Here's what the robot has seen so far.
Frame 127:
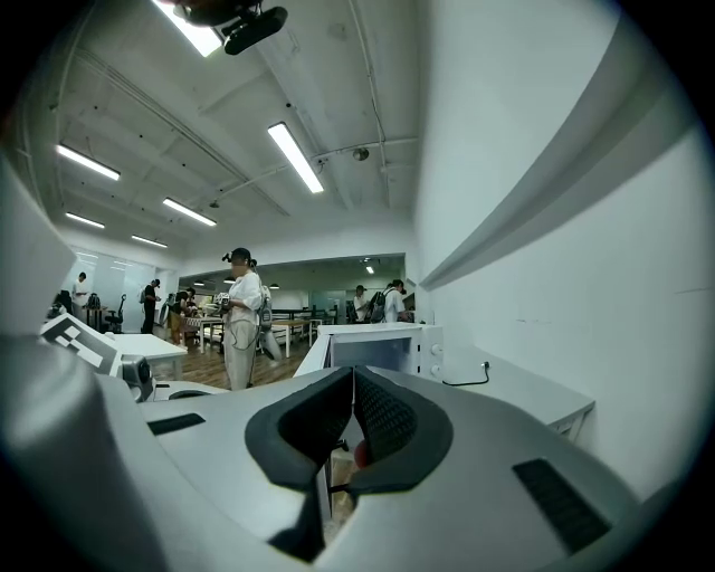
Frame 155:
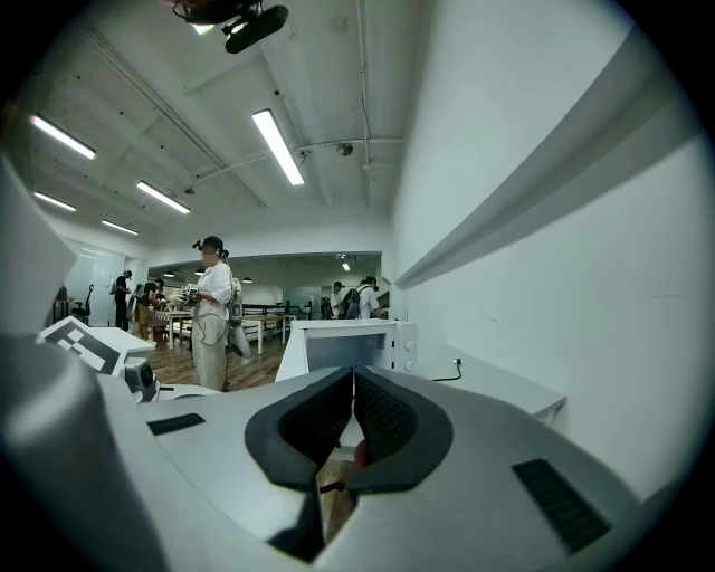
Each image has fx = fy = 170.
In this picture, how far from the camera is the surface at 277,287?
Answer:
Depth: 15.3ft.
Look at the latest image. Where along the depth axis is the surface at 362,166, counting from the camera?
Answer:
About 7.8ft.
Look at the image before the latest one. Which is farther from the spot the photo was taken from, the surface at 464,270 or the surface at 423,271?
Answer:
The surface at 423,271 is farther.
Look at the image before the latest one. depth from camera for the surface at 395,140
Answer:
Looks like 5.5ft.
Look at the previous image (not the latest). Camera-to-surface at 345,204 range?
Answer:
I'd estimate 11.3ft.
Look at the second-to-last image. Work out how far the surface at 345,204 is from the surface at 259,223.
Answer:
My estimate is 7.6ft.
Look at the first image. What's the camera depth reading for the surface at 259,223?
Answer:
Estimated at 12.9ft.
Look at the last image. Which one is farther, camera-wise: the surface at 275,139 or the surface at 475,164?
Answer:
The surface at 275,139 lies farther out.
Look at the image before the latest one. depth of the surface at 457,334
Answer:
I'd estimate 4.9ft.
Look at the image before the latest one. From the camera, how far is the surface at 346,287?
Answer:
It's about 15.9ft away.
